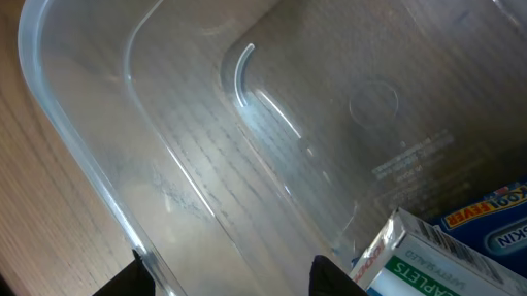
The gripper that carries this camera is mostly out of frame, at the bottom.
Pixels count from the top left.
Q1. how far to the blue cardboard box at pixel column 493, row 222 from gripper tips in each direction
Answer in a sentence.
A1. From the current fingertip position, the blue cardboard box is reached by moving 93 mm right, 2 mm up and 27 mm forward.

